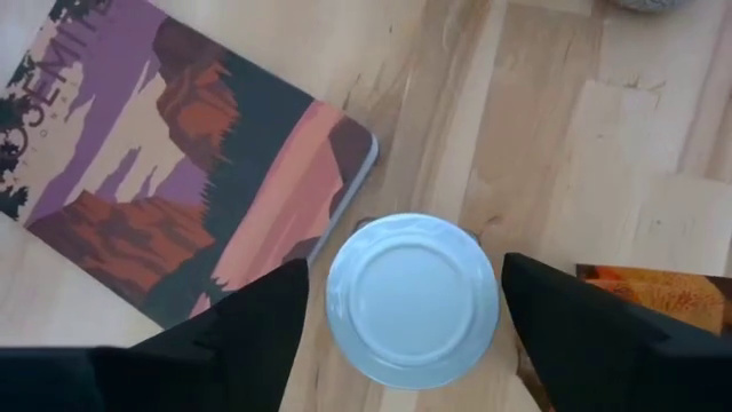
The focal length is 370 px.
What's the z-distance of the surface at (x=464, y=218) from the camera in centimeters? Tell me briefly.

The camera is 19.8 cm from the surface at (x=464, y=218).

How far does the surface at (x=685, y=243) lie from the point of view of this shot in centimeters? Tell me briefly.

18.6 cm from the camera.

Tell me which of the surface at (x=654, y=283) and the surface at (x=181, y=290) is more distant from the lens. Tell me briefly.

It's the surface at (x=181, y=290).

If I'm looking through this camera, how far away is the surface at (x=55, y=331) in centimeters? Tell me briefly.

I'd estimate 22.0 cm.

